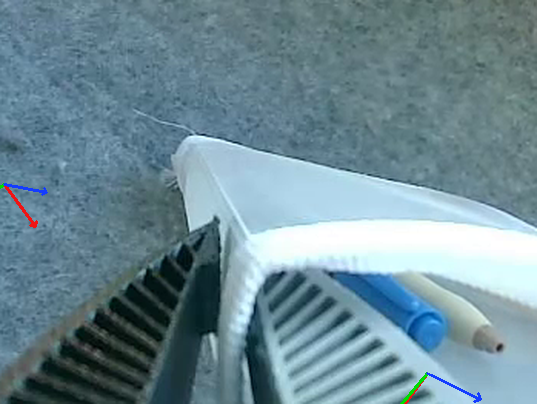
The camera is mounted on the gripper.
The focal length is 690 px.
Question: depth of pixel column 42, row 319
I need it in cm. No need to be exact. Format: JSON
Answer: {"value_cm": 28}

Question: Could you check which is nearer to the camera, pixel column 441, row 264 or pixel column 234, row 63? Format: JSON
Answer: {"value": "pixel column 441, row 264"}

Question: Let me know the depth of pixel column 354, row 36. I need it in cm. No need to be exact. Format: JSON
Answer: {"value_cm": 40}

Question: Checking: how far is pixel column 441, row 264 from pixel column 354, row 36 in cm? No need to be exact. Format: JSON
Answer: {"value_cm": 30}

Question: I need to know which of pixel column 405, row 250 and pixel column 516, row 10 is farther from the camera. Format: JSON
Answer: {"value": "pixel column 516, row 10"}

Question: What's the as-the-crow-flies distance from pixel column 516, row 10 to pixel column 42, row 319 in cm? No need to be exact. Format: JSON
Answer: {"value_cm": 34}

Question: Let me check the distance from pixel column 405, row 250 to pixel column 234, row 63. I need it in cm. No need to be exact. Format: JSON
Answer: {"value_cm": 26}

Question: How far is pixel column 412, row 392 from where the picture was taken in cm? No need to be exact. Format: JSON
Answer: {"value_cm": 9}

